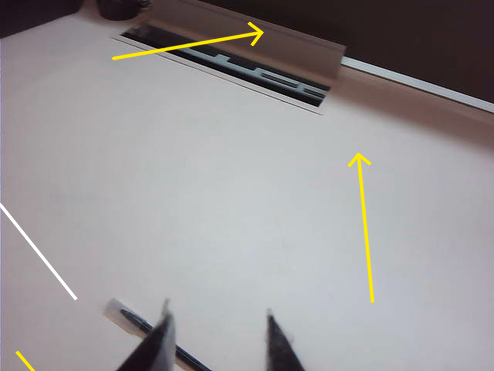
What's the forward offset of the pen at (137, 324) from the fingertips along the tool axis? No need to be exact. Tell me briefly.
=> Close to 127 mm.
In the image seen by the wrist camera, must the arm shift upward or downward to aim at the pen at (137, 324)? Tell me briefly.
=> Go down.
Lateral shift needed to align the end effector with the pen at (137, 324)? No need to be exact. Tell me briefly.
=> Roughly 89 mm left.
